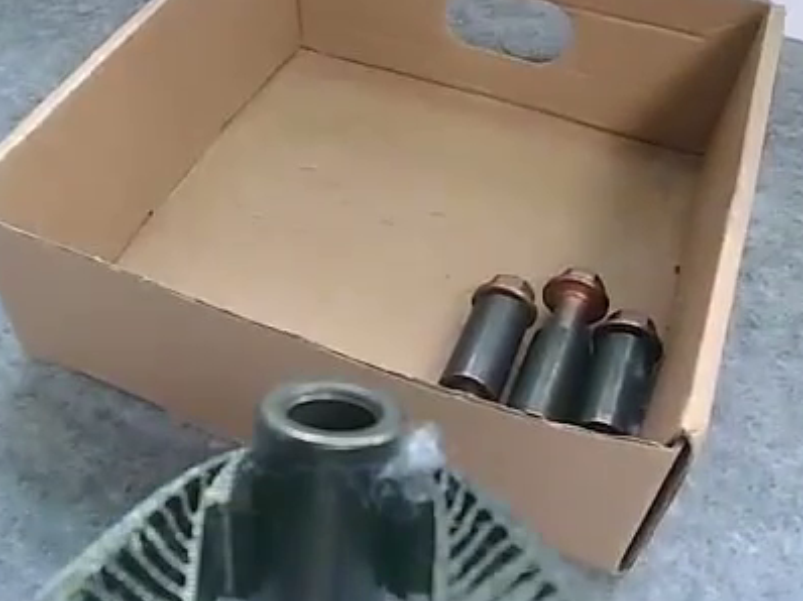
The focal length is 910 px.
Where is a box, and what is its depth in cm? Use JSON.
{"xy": [273, 190], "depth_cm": 33.3}
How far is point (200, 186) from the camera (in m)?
0.33
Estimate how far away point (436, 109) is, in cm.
37.0
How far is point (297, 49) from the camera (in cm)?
39.1
